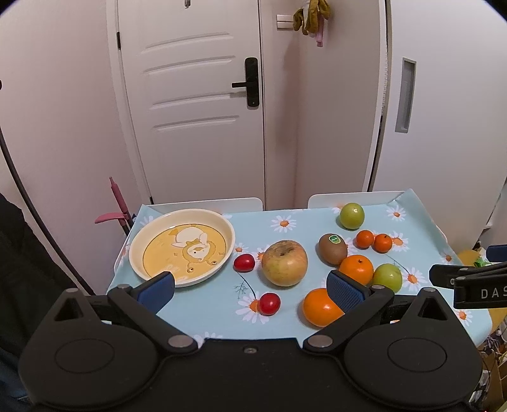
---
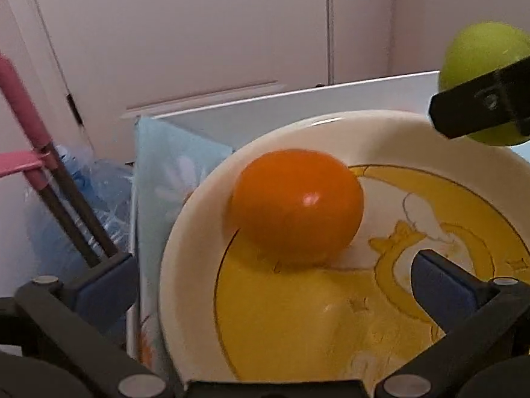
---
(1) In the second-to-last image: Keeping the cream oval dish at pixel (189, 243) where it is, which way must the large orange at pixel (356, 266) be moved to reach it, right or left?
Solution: left
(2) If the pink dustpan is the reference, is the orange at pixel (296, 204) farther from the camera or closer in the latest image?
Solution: closer
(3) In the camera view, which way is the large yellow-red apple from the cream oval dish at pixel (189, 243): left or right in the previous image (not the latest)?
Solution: right
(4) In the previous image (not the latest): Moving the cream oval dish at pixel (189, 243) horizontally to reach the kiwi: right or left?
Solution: right
